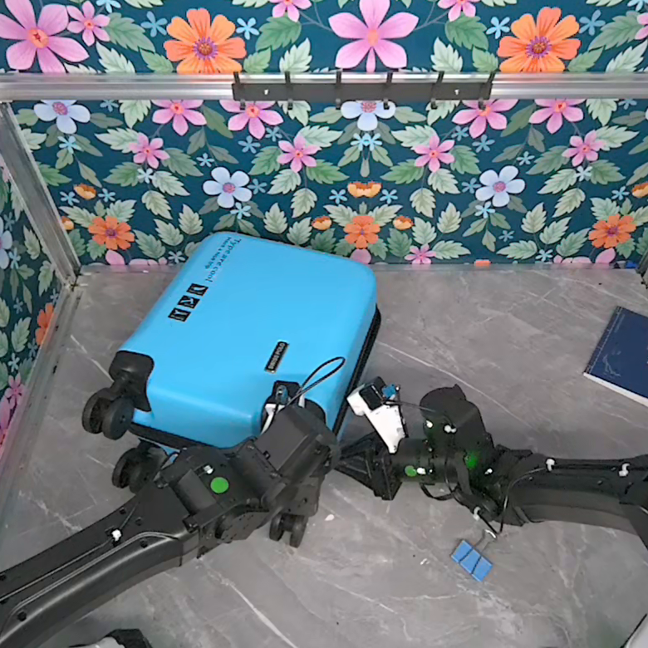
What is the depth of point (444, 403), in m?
0.721
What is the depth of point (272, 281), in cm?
92.1
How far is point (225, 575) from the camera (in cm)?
85.2
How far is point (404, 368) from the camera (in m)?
1.074
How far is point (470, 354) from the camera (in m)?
1.100
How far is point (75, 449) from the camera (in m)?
0.974
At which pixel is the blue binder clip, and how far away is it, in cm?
(463, 554), 85.4 cm
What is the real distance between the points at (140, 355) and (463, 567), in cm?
53.9
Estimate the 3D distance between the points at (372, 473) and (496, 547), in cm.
24.3
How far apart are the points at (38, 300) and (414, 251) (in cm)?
73.9
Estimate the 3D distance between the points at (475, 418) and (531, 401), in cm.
37.1
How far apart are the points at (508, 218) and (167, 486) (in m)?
0.881
